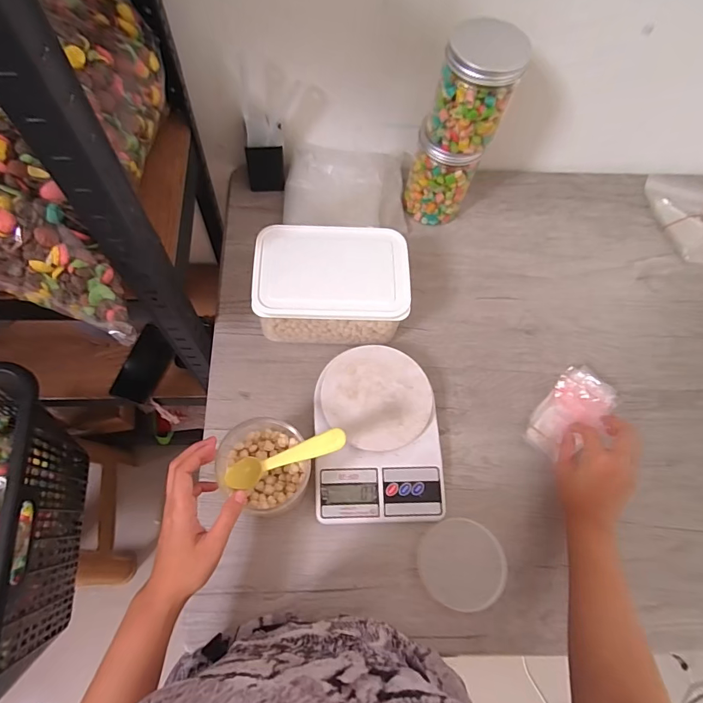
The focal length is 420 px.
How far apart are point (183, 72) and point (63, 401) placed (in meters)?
0.618

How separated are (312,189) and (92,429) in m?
0.882

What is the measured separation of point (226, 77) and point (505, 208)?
45.4 centimetres

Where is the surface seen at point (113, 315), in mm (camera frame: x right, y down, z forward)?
(-244, -35, 423)

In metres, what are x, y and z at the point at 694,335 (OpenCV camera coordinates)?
(0.479, -0.019, 0.631)

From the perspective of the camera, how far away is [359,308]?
20.22 inches

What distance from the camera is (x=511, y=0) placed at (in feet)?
1.840

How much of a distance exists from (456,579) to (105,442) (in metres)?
1.017

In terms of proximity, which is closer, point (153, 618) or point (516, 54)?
point (153, 618)

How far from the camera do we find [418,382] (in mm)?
528

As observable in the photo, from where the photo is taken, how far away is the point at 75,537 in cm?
66.1

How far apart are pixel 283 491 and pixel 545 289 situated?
1.566 ft

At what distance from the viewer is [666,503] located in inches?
20.73

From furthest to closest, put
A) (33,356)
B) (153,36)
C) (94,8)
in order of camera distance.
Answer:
1. (33,356)
2. (153,36)
3. (94,8)

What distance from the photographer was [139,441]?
1.151 m

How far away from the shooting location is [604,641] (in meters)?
0.345

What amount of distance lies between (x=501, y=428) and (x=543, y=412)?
0.186 ft

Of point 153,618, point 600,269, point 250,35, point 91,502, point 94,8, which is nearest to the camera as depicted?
point 153,618

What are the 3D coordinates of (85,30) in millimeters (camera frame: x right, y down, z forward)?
(-263, -313, 426)

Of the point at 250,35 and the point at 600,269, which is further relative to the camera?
the point at 600,269

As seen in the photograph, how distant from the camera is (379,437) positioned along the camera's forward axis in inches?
19.56

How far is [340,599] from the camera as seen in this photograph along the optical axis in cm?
44.5
